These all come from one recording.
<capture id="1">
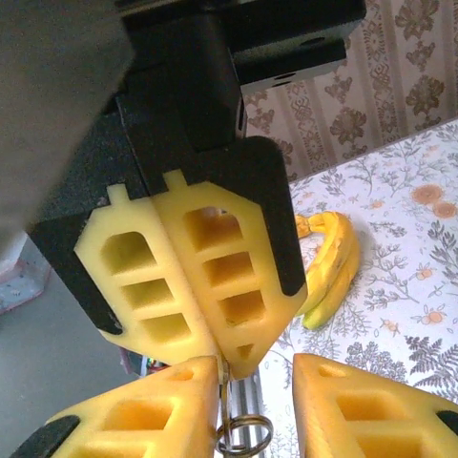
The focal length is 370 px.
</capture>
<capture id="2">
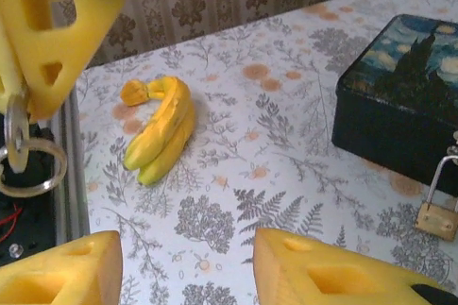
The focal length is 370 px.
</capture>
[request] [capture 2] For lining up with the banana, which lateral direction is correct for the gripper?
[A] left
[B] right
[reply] [A]
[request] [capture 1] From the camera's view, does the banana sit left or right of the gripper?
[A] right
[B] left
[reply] [A]
